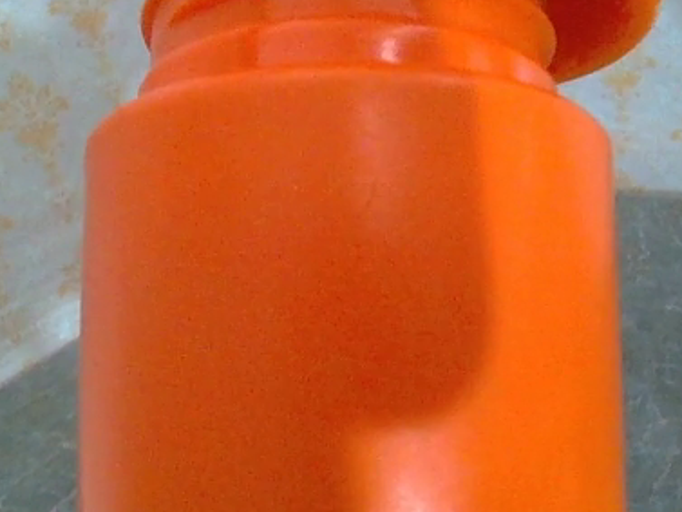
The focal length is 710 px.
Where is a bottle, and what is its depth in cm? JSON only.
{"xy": [344, 397], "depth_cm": 5.1}
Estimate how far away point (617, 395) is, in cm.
6.4
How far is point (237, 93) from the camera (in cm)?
5.2
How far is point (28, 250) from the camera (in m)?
0.50
